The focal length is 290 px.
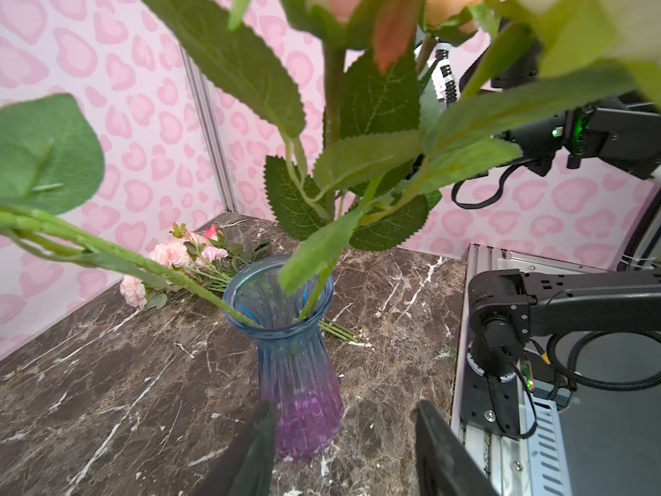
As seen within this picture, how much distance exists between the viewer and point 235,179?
924 mm

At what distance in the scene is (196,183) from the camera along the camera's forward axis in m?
0.846

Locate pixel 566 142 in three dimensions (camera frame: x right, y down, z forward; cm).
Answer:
(20.0, -8.3, 23.5)

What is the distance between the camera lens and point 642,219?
1.616ft

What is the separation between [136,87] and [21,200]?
2.388 ft

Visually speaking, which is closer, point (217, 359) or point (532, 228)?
point (217, 359)

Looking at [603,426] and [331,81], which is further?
[603,426]

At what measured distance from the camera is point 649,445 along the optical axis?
0.329m

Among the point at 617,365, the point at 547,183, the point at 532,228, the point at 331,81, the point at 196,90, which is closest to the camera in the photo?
the point at 331,81

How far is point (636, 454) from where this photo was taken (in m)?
0.323

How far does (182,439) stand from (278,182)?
40.0 cm

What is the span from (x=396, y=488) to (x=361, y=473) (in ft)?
0.134

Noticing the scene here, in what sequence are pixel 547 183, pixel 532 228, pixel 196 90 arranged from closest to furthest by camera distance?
1. pixel 547 183
2. pixel 532 228
3. pixel 196 90

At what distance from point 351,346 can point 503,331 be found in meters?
0.234

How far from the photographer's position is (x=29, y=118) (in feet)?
0.308

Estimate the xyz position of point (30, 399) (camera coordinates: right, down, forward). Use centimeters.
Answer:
(-44.3, 21.1, 44.8)

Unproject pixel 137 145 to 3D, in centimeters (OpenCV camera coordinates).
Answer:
(-44.2, -22.1, 68.9)

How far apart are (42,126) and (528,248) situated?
0.762 m

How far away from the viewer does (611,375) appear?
0.401m

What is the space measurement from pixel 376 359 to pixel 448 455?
41.1cm

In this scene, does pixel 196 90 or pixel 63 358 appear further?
pixel 196 90

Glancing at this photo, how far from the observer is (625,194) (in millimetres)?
504

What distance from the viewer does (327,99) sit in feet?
0.318
